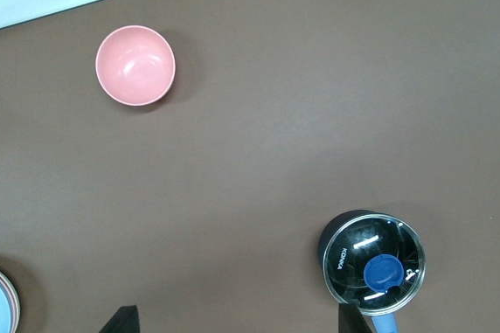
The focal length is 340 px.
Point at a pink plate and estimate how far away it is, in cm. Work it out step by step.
Location: (135, 67)
Endpoints: (95, 65), (175, 65)
Size in pixels = 175 - 95 = 80 px
Actual size ~ 13.3 cm
Depth = focal length * actual size / size in pixels = 340 * 13.3 / 80 = 56.5 cm
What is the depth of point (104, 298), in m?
0.659
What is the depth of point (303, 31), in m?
0.617
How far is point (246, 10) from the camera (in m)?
0.615
